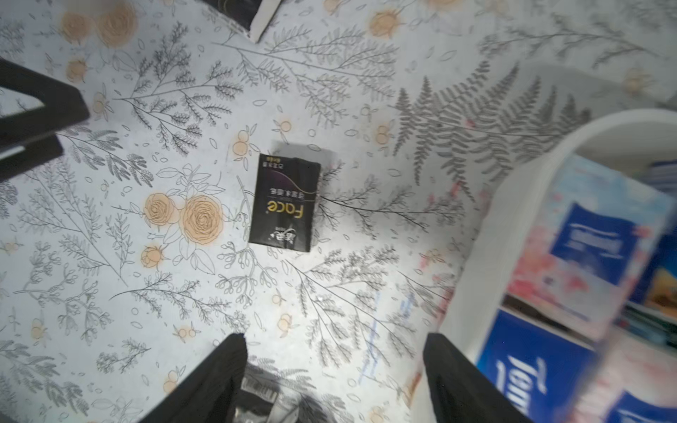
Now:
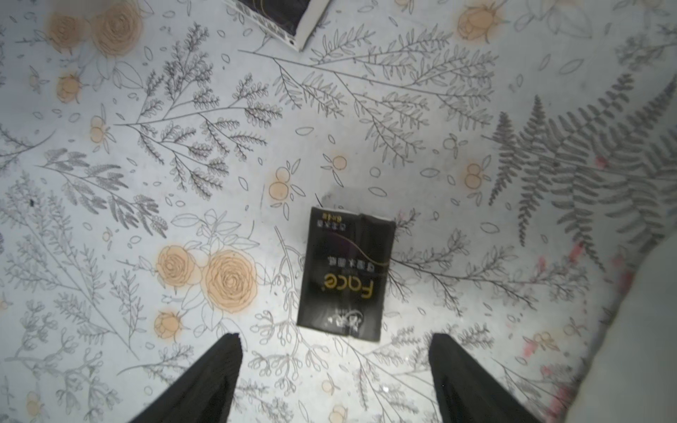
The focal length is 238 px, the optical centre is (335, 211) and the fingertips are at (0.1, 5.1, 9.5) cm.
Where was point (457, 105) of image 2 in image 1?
[370, 83]
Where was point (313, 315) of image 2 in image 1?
[259, 233]
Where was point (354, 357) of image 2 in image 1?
[296, 275]
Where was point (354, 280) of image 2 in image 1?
[289, 206]
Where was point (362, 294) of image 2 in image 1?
[295, 215]
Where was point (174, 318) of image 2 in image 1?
[156, 251]
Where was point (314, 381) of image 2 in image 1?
[266, 296]
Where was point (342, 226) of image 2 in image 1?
[280, 165]
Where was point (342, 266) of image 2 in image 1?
[280, 195]
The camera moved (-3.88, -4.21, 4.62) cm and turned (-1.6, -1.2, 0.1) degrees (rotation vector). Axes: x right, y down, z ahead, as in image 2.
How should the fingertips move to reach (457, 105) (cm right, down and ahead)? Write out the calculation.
In image 1: (370, 83)
Lens distortion: small
With the camera's turn undone = (370, 83) rotated by (1.6, 1.2, -0.1) degrees = (375, 74)
Disparity in x = 375 − 457 = -82 px
Pixels from centre = 375 − 335 = 40 px
Depth = (focal length × move right − pixels from centre × move ahead) / disparity = (238 × (-3.88) − 40 × 4.62) / (-82) = (-923.44 − 184.8) / (-82) = -1108.24 / (-82) = 13.5 cm
Right of the camera ≈ 7.0 cm
Down from the camera ≈ -5.6 cm
From the fingertips = (right, down, depth) − fingertips = (7.0, -5.6, 13.5) − (0.1, 5.1, 9.5) = (6.9, -10.7, 4.0) cm
If I closed now, would that point be between the fingertips? no
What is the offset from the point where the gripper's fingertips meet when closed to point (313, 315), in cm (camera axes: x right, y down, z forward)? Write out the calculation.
In image 1: (259, 233)
Lens distortion: small
With the camera's turn undone = (259, 233) rotated by (1.6, 1.2, -0.1) degrees = (265, 226)
Disparity in y = 226 − 315 = -89 px
Pixels from centre = 226 − 211 = 15 px
Depth = (focal length × move down − pixels from centre × move ahead) / disparity = (238 × (-4.21) − 15 × 4.62) / (-89) = (-1001.98 − 69.3) / (-89) = -1071.28 / (-89) = 12.0 cm
Right of the camera ≈ -1.1 cm
Down from the camera ≈ 4.9 cm
From the fingertips = (right, down, depth) − fingertips = (-1.1, 4.9, 12.0) − (0.1, 5.1, 9.5) = (-1.2, -0.2, 2.5) cm
If I closed now, would that point be between the fingertips? no
